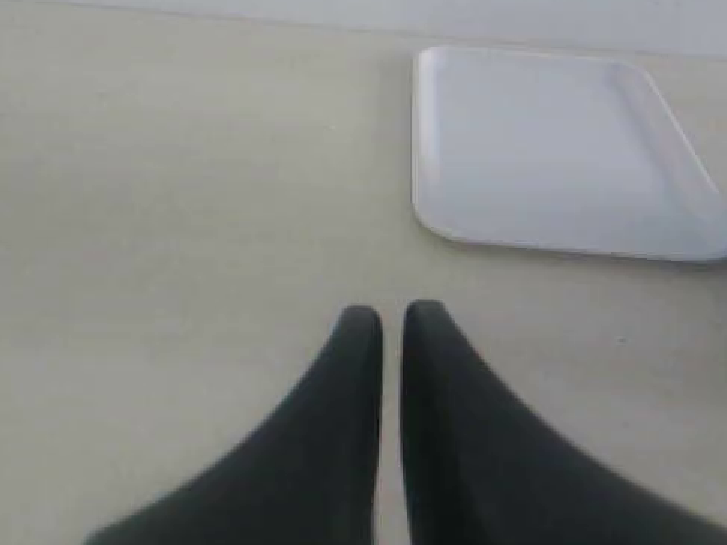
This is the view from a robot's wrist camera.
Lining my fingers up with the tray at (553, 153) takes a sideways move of 11.1 centimeters right.
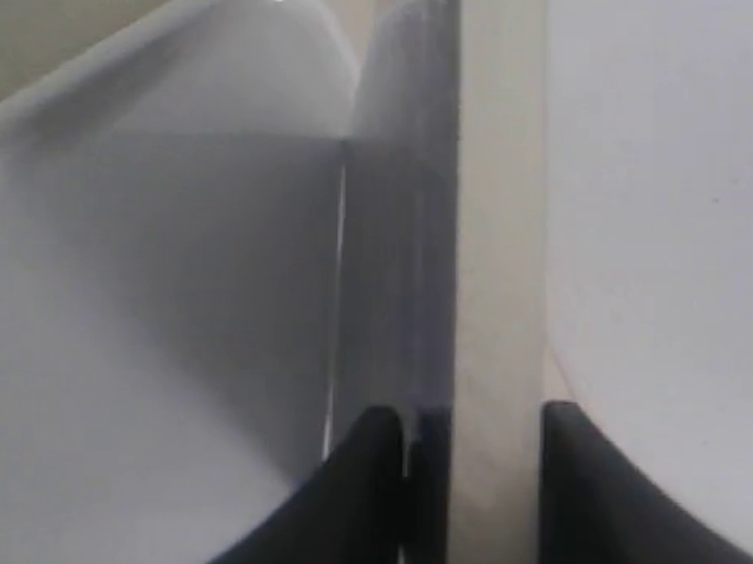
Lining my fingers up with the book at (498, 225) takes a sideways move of 0.2 centimeters right.
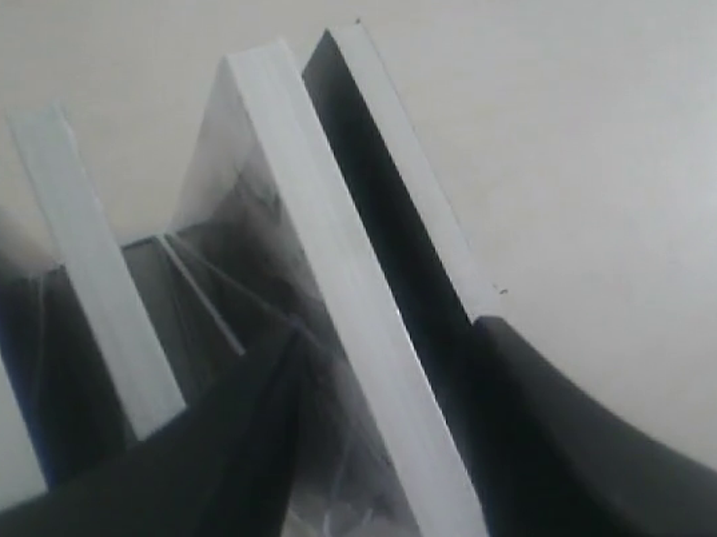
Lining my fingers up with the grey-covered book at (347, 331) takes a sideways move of 1.1 centimeters left.
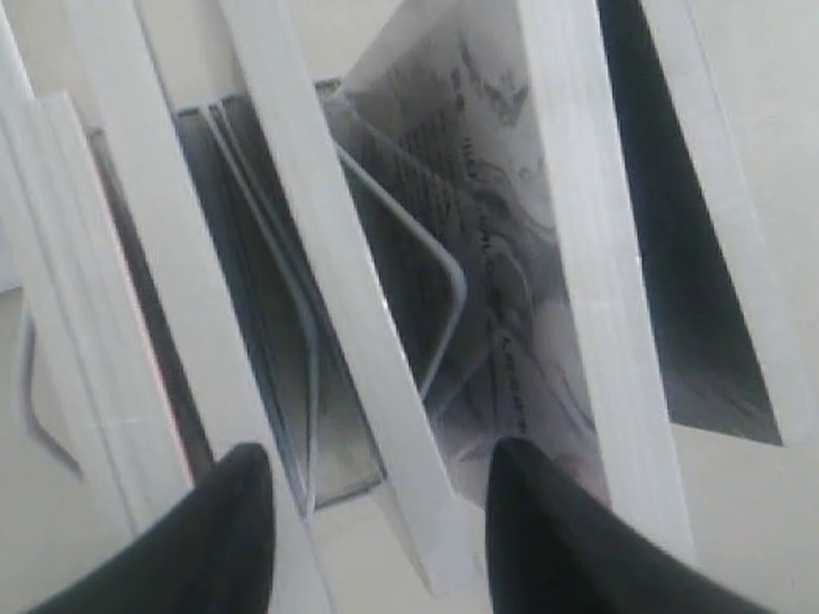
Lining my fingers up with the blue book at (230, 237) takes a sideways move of 6.9 centimeters left.
